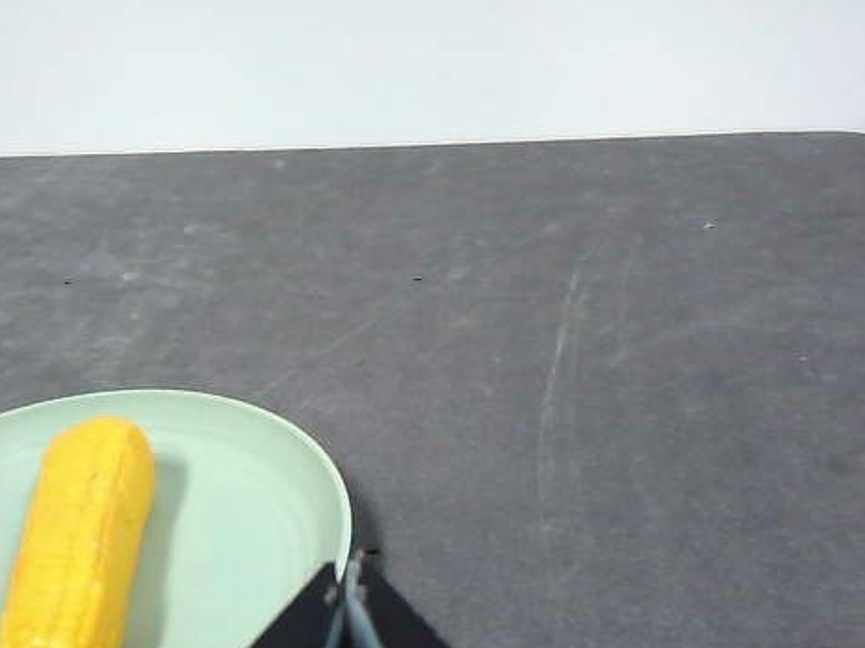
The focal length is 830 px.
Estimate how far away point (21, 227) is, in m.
0.63
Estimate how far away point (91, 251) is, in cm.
58.1
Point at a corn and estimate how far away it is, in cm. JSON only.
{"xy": [62, 626], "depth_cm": 24.2}
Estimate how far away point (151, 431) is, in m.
0.36
